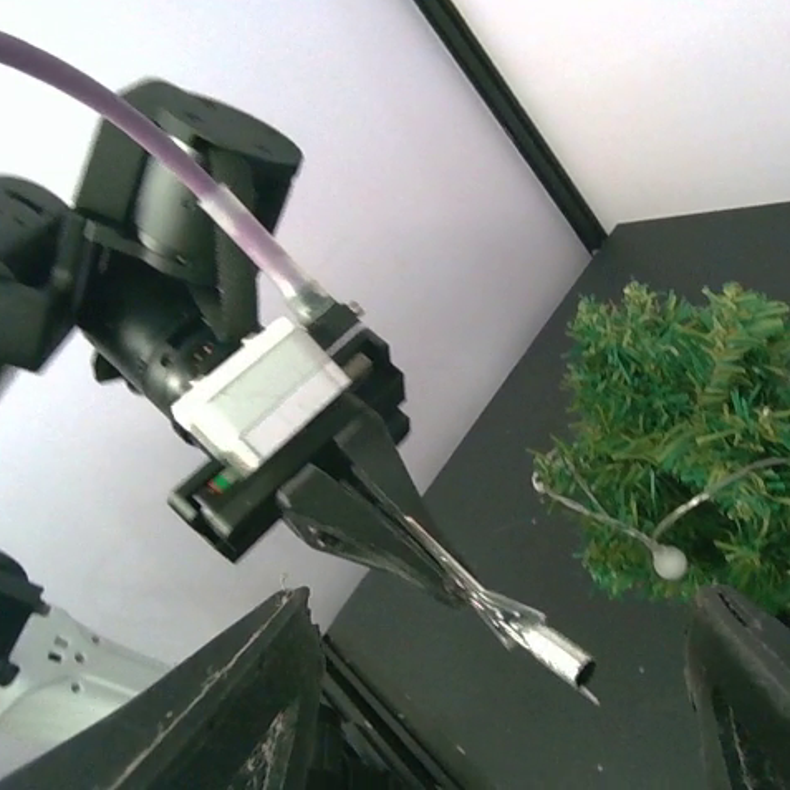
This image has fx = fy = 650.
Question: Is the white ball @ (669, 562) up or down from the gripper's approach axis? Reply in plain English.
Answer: The gripper should go down.

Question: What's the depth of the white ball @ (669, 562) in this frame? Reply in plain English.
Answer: Roughly 30.6 cm from the viewpoint.

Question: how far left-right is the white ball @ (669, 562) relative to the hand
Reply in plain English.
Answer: 8.1 cm right or so.

